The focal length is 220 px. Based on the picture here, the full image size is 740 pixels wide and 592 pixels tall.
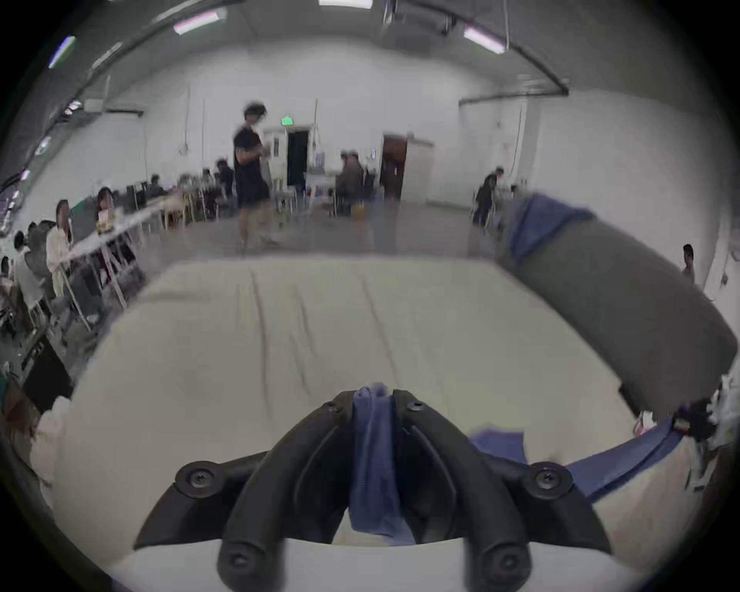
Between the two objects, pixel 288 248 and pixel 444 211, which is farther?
pixel 444 211

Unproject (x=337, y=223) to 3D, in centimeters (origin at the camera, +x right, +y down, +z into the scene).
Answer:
(-56.4, -125.5, 359.5)

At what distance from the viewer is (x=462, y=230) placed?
14.127 ft

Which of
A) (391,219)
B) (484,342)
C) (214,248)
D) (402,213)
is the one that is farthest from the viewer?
(402,213)

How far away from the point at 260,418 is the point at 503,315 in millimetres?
899

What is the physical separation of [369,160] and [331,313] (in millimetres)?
6487

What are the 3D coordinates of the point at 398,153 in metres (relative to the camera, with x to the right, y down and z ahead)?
(0.848, -4.355, 5.741)

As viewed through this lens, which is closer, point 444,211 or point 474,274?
point 474,274

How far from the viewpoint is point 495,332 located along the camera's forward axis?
69.4 cm

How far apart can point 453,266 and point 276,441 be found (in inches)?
44.46

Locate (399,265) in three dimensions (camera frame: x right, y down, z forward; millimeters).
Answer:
(144, -153, 1073)

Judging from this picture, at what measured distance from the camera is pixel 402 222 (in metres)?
4.100

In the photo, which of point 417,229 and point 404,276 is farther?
point 417,229

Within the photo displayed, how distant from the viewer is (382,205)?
5.527 m

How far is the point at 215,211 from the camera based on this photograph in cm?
348.6

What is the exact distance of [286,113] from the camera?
14.512 feet

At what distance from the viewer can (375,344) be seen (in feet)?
1.999

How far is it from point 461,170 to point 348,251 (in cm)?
626.2

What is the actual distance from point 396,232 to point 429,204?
4202mm

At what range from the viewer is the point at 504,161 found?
5653mm

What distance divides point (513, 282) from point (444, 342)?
2.484 ft

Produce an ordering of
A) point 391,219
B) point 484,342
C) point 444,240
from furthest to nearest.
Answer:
1. point 391,219
2. point 444,240
3. point 484,342

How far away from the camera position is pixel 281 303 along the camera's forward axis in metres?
0.717
